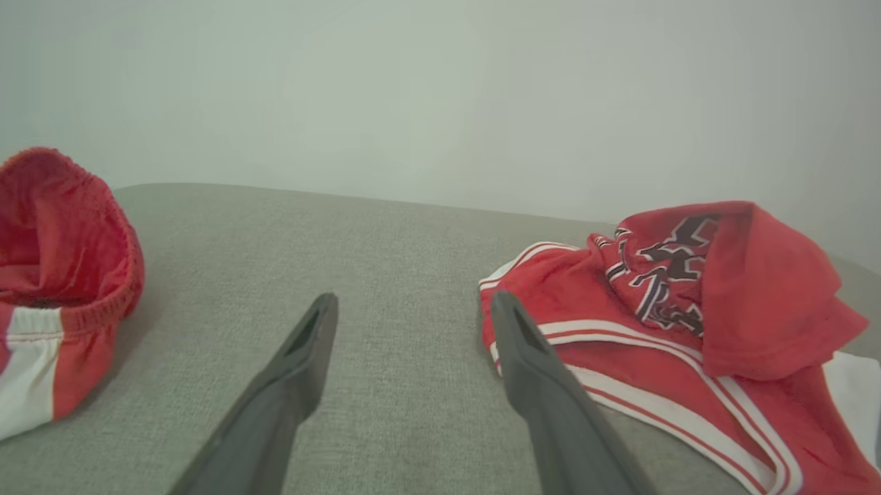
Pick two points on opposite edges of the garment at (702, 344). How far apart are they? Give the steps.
True size ≈ 14.6 cm
Edge pixels: (659, 427), (771, 216)
Apparent size = √((771 - 659)² + (427 - 216)²) = 239 px
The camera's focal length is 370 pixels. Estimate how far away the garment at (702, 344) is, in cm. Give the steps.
Depth = focal length · true size / apparent size = 370 · 14.6 / 239 = 22.6 cm
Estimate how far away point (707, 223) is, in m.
0.242
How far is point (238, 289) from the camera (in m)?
0.277
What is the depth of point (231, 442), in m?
0.065
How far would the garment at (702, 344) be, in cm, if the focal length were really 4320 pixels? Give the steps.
Depth = focal length · true size / apparent size = 4320 · 14.6 / 239 = 263.9 cm
